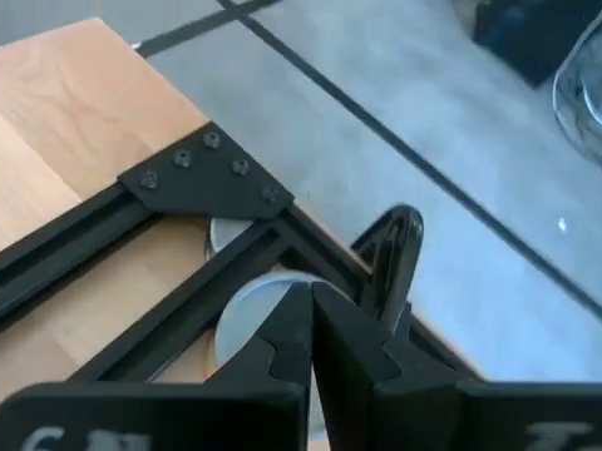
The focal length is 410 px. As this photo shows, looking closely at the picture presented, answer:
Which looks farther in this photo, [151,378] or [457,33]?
[457,33]

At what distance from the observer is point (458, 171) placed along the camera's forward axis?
1696 mm

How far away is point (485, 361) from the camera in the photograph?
4.182 ft

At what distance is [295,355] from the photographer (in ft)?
0.215

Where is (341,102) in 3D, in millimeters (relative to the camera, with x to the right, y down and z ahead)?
(159, -496, 1658)

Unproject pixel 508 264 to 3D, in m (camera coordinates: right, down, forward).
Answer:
(0.744, 0.144, 1.525)

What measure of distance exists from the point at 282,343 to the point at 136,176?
0.136 meters

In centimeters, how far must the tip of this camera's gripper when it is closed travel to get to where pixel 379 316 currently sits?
8.2

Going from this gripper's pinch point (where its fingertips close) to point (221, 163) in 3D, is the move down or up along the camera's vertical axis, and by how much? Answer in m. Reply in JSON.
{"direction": "up", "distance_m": 0.051}

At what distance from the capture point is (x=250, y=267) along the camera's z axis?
0.182 meters

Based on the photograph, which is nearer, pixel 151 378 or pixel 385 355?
pixel 385 355

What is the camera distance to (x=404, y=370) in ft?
0.204

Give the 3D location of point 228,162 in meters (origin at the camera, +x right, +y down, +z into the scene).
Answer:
(-0.036, -0.031, 0.200)

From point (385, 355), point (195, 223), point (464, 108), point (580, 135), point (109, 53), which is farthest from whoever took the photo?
point (580, 135)

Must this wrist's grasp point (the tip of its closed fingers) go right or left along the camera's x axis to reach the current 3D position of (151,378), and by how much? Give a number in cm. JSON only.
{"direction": "left", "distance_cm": 5.8}

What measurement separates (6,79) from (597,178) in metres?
2.398

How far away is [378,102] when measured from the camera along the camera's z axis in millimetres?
1739

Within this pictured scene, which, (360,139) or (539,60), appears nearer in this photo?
(360,139)

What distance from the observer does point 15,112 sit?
195 mm

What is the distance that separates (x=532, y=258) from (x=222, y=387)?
5.842 feet

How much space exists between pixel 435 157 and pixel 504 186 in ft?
1.070

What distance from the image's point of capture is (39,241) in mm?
152

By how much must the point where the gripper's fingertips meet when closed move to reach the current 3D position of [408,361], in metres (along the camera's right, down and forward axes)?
(0.016, 0.001, -0.045)

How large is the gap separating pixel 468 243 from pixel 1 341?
1.535m

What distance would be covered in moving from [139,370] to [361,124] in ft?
5.183

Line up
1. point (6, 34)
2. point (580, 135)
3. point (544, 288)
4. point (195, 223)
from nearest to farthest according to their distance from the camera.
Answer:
point (195, 223) → point (6, 34) → point (544, 288) → point (580, 135)

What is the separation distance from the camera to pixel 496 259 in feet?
4.973
